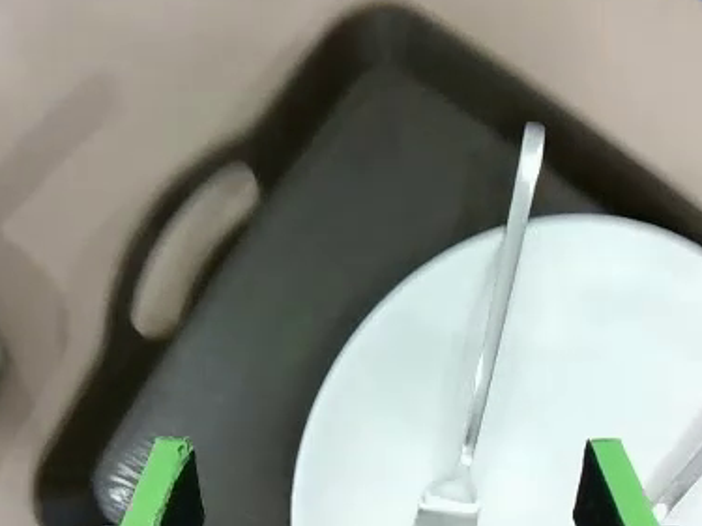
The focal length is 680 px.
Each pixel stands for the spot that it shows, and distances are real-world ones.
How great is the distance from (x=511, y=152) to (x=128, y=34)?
0.657ft

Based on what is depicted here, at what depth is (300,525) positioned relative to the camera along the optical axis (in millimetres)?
277

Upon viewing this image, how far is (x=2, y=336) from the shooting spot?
297 mm

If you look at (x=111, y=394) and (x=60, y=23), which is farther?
(x=60, y=23)

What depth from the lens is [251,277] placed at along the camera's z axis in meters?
0.304

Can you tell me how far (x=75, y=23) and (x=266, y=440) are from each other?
0.231 meters

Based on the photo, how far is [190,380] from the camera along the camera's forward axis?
0.973ft

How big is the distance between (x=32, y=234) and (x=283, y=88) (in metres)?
0.139

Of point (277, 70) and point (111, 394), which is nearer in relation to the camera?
point (111, 394)

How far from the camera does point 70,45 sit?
318 millimetres

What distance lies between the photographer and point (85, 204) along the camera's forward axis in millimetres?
307

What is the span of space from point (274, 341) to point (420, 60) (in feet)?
0.488

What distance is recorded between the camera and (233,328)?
11.82 inches

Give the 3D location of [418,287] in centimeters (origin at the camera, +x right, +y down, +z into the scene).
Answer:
(2.9, 1.1, 29.4)

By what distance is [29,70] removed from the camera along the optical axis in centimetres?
31.6

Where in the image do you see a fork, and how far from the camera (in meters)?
(493,330), 0.294 meters

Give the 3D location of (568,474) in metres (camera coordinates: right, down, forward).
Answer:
(0.100, 0.098, 0.292)
